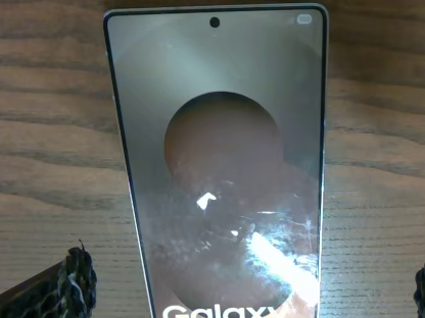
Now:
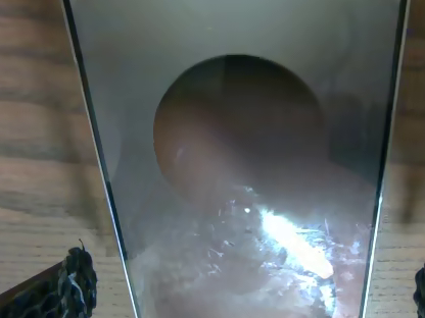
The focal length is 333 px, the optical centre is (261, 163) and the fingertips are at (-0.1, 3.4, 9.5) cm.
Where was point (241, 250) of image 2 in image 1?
[225, 229]
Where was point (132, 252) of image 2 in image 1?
[145, 232]
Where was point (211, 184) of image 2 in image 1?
[204, 181]
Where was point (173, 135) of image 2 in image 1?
[177, 146]
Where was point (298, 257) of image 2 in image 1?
[267, 233]
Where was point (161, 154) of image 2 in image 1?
[170, 160]
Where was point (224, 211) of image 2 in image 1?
[213, 200]
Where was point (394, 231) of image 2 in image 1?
[339, 215]
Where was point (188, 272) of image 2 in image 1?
[187, 248]
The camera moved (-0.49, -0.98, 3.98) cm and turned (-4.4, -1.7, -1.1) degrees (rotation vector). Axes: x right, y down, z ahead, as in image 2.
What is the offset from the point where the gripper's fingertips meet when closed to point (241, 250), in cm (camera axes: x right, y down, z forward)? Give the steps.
Match in image 1: (225, 229)
Lens distortion: small
Without the rotation = (225, 229) rotated by (4.4, 1.7, 1.1) degrees = (234, 202)
Disparity in y = 202 - 250 = -48 px
Pixels from centre = 202 - 163 = 39 px
Depth = (focal length * move down - pixels from centre * move ahead) / disparity = (333 * (-0.98) - 39 * 3.98) / (-48) = (-326.34 - 155.22) / (-48) = -481.56 / (-48) = 10.0 cm
Right of the camera = (x - centre x) * depth / focal length = (241 - 261) * 10.0 / 333 = -0.6 cm
Down from the camera = (y - centre y) * depth / focal length = (250 - 163) * 10.0 / 333 = 2.6 cm
From the fingertips = (right, down, depth) - fingertips = (-0.6, 2.6, 10.0) - (-0.1, 3.4, 9.5) = (-0.5, -0.8, 0.5) cm
Between the fingers? maybe
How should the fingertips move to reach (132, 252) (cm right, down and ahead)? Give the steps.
Match in image 1: (145, 232)
Lens distortion: small
Without the rotation = (145, 232) rotated by (4.4, 1.7, 1.1) degrees = (156, 203)
Disparity in y = 203 - 252 = -49 px
Pixels from centre = 203 - 163 = 40 px
Depth = (focal length * move down - pixels from centre * move ahead) / disparity = (333 * (-0.98) - 40 * 3.98) / (-49) = (-326.34 - 159.2) / (-49) = -485.54 / (-49) = 9.9 cm
Right of the camera = (x - centre x) * depth / focal length = (132 - 261) * 9.9 / 333 = -3.8 cm
Down from the camera = (y - centre y) * depth / focal length = (252 - 163) * 9.9 / 333 = 2.6 cm
From the fingertips = (right, down, depth) - fingertips = (-3.8, 2.6, 9.9) - (-0.1, 3.4, 9.5) = (-3.7, -0.8, 0.4) cm
Between the fingers? maybe
